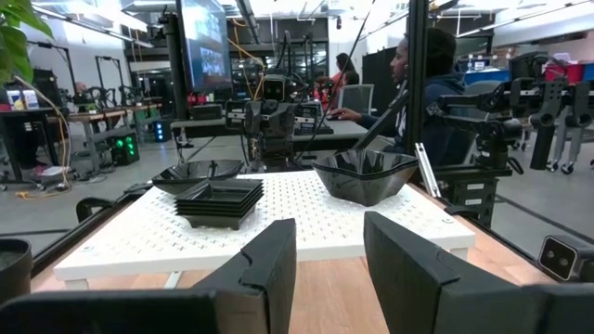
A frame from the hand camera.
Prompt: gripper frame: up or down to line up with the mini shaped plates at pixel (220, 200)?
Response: down

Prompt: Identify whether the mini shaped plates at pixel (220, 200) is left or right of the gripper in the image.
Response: left

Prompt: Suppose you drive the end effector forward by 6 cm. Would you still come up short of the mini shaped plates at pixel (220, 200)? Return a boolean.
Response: true

